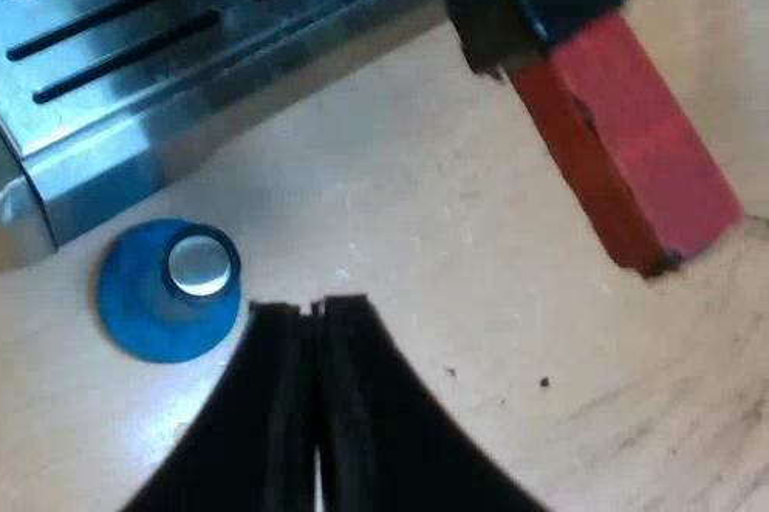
Question: Give your best guess for how wide the blue tamper is. In inches, please. A rough figure will do.
Answer: 2 inches

Question: For my depth test, please say which of the blue tamper and the wooden table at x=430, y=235 is the farther object.
Answer: the wooden table

